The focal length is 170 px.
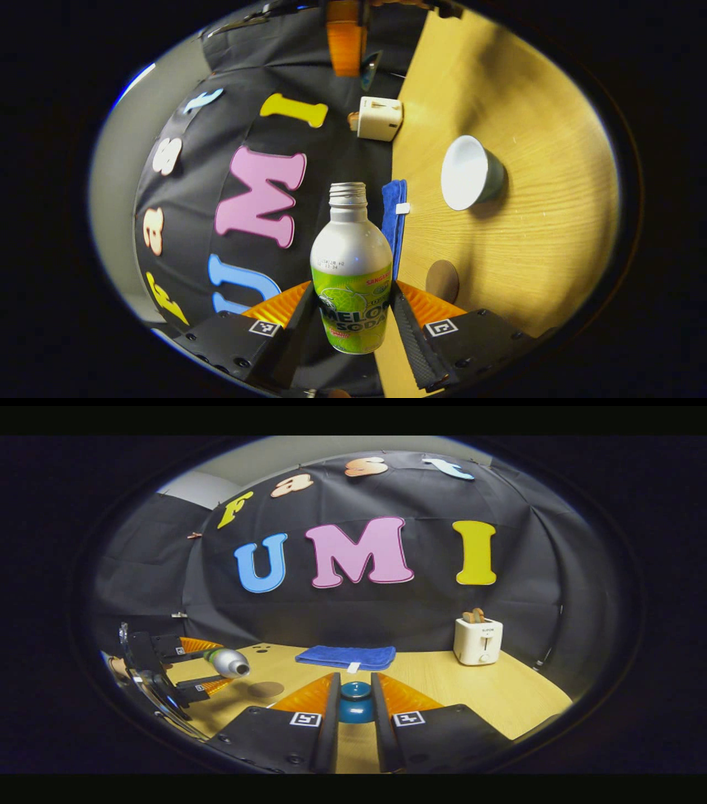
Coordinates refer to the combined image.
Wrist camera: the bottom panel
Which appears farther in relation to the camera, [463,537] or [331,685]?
[463,537]

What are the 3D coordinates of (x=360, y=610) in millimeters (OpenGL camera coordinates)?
(24, 31, -570)

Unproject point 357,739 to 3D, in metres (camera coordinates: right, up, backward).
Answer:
(0.004, -0.212, -0.190)

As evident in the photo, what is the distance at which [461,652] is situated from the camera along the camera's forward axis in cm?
38.8

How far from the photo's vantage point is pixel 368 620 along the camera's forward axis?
0.575 m

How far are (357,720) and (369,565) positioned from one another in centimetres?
48.8

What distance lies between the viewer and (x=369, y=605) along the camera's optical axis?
1.814 feet

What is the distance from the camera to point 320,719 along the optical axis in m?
0.068

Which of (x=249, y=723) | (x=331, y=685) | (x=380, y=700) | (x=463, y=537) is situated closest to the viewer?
(x=249, y=723)

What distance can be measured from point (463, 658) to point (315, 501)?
30.34 inches

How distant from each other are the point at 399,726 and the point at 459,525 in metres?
0.560

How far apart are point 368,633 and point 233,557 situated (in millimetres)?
812

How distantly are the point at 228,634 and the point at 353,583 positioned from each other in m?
0.793

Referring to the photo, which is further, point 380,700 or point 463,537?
point 463,537

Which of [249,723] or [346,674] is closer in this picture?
[249,723]

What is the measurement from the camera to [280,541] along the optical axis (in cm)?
54.4

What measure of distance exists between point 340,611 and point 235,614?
2.097ft

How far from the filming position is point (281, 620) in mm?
686

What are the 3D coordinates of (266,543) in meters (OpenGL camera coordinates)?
(-0.374, 0.361, -0.562)

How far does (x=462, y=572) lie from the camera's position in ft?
1.327

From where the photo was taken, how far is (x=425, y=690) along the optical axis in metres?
0.316

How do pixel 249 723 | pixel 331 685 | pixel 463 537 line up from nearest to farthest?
pixel 249 723 → pixel 331 685 → pixel 463 537

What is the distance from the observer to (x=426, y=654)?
0.525 m
